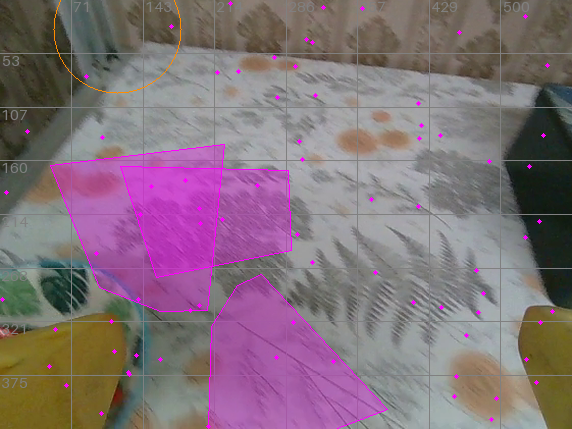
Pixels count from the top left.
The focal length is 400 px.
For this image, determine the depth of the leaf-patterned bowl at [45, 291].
Its depth is about 22.9 centimeters.
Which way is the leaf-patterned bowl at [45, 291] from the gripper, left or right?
Left, I think.
